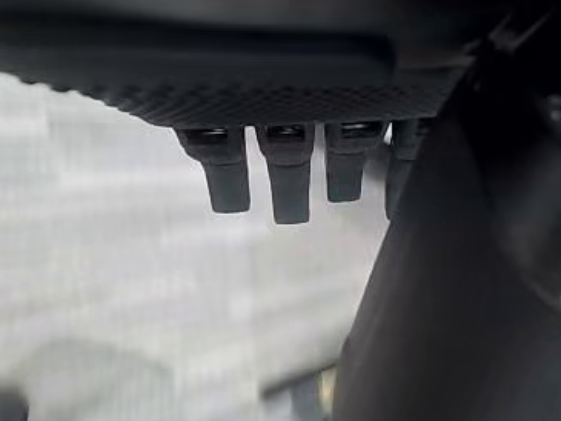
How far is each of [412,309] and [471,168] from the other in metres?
0.02

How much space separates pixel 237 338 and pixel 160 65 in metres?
0.64

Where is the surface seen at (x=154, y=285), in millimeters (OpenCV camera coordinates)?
(-164, 96, 633)

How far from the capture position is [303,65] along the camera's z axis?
67 millimetres

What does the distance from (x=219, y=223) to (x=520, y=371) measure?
25.73 inches

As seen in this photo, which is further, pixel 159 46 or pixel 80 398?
pixel 80 398

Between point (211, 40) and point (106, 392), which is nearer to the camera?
point (211, 40)

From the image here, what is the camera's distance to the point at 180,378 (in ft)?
2.06

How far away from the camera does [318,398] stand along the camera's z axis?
2.364 ft

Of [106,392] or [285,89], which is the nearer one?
[285,89]

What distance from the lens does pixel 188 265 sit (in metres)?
0.66

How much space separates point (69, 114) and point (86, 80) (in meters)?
0.61

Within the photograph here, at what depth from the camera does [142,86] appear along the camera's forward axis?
74mm

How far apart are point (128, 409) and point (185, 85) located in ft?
1.98

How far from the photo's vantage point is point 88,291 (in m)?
0.59

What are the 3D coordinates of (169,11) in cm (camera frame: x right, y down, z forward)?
(-1.4, -2.5, 5.8)

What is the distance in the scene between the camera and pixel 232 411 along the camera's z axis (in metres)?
0.65

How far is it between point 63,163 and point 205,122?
572 mm

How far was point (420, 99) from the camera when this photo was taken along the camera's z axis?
0.08 metres

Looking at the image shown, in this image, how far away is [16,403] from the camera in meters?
0.54

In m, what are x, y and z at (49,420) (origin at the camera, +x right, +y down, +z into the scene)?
(-0.252, 0.228, 0.556)
